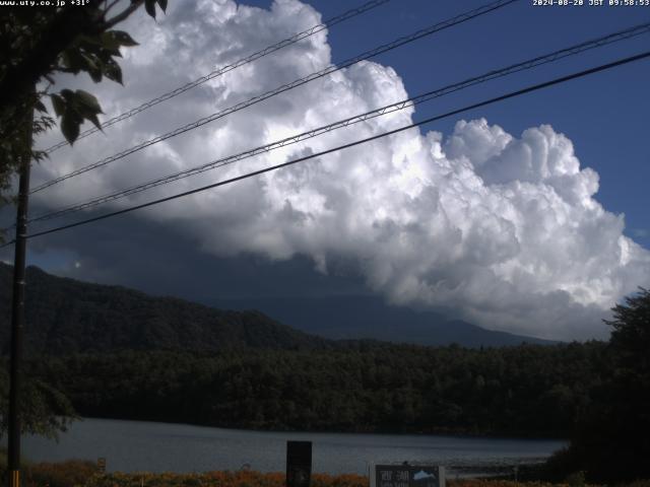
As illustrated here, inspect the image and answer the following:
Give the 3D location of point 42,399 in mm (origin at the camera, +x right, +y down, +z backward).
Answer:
(-7126, 3927, -21609)

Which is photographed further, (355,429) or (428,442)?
(355,429)

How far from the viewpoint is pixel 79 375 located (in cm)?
7712

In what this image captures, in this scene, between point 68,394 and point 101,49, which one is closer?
point 101,49

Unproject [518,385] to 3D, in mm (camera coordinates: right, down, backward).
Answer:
(15549, 11387, -68938)

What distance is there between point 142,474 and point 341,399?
2205 inches

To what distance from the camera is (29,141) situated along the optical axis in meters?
6.84

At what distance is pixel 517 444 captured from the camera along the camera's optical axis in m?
59.5

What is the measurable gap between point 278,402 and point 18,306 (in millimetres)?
59811

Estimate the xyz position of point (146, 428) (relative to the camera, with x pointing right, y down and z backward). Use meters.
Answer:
(-12.81, 13.32, -61.62)

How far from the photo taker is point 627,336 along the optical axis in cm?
3403

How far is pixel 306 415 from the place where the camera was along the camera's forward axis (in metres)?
75.9

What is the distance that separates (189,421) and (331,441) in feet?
92.0

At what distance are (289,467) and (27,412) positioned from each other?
33.3 ft

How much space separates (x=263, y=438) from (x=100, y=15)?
174 ft

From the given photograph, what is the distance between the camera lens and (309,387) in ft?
256

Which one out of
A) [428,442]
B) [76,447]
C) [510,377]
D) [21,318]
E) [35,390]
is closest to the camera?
[21,318]

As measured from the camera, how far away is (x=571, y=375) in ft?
217

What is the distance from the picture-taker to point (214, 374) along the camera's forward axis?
77250 mm

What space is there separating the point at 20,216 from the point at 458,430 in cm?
5925

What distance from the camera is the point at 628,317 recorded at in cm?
3431

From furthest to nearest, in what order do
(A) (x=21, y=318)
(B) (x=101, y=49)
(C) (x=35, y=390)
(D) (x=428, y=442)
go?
(D) (x=428, y=442)
(C) (x=35, y=390)
(A) (x=21, y=318)
(B) (x=101, y=49)

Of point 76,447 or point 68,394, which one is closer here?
point 76,447
